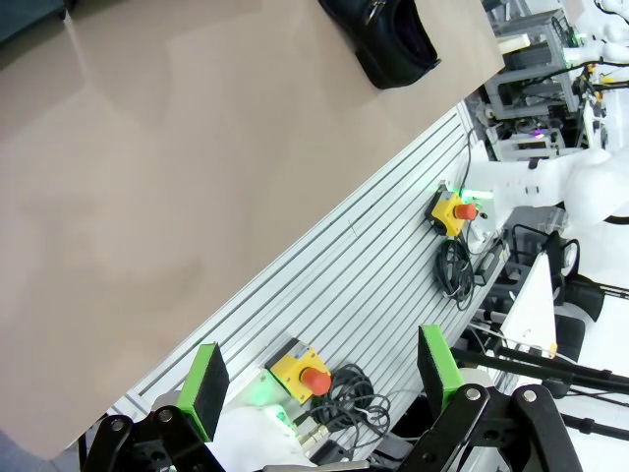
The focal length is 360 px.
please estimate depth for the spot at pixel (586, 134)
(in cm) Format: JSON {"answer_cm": 184.3}
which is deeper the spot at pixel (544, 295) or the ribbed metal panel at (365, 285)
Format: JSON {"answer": "spot at pixel (544, 295)"}
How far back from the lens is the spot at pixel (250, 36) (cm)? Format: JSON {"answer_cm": 37.1}
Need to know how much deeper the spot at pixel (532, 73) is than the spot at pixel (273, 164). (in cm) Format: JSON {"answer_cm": 143.4}
